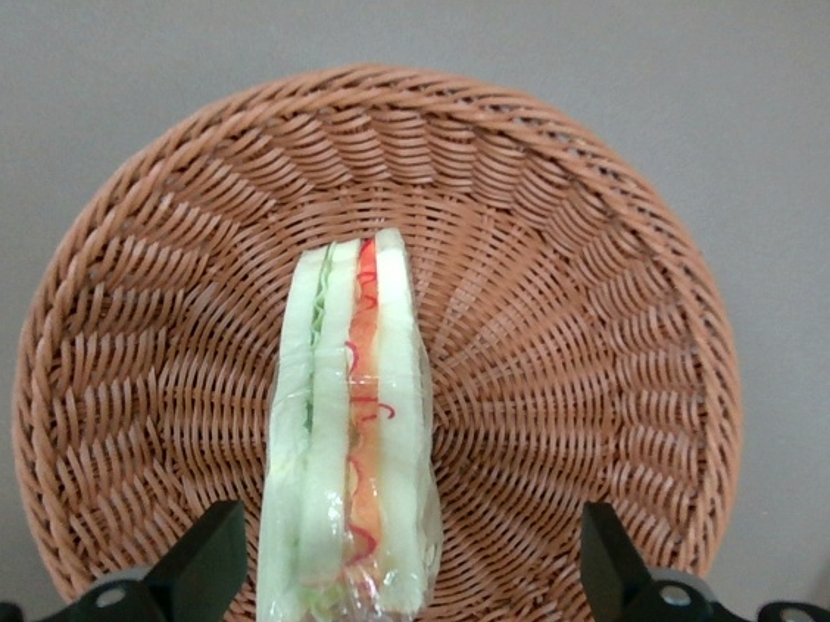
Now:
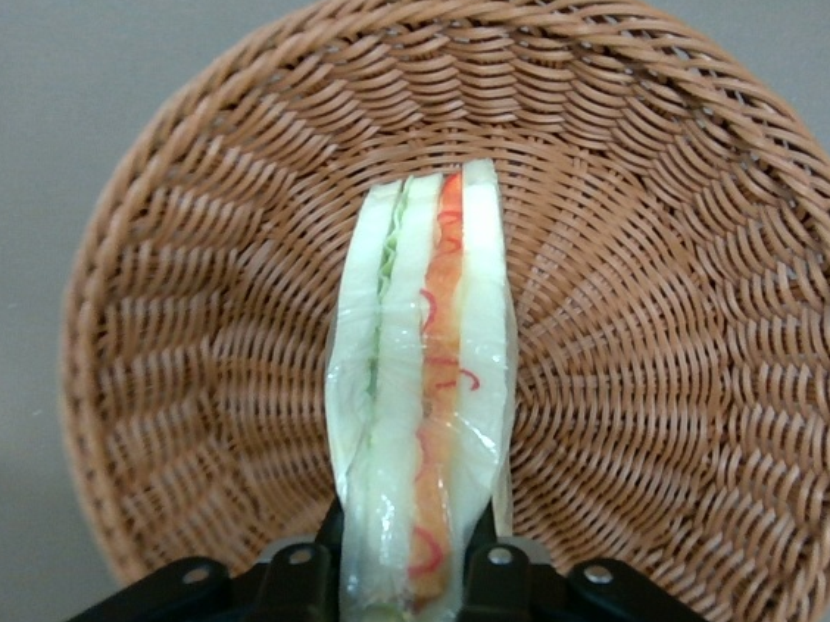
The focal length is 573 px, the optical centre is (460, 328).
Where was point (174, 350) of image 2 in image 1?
[123, 382]
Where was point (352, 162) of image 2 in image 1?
[290, 215]
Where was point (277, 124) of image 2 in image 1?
[222, 183]
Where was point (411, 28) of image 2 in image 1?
[339, 109]
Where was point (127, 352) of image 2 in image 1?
[78, 383]
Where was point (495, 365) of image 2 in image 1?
[409, 394]
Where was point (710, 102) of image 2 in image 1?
[584, 177]
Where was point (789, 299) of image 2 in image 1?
[659, 336]
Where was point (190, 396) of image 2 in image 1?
[137, 423]
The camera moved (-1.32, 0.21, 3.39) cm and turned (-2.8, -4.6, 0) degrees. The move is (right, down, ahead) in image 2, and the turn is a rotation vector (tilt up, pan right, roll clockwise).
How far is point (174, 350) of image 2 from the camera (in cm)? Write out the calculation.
Match in image 1: (123, 382)
Lens distortion: small
Without the rotation = (123, 382) rotated by (2.8, 4.6, 0) degrees = (183, 352)
Shift in x = 183 − 174 = 9 px, too small to triangulate
Estimated depth ≈ 23.0 cm
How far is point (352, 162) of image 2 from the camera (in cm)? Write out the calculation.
Match in image 1: (290, 215)
Lens distortion: small
Without the rotation = (290, 215) rotated by (2.8, 4.6, 0) degrees = (337, 188)
Shift in y = 188 − 162 = 26 px
Pixels from centre = 188 − 328 = -140 px
Depth = (focal length × move down − pixels from centre × move ahead) / shift = (573 × 0.21 − (-140) × 3.39) / 26 = (120.33 − (-474.6)) / 26 = 594.93 / 26 = 22.9 cm
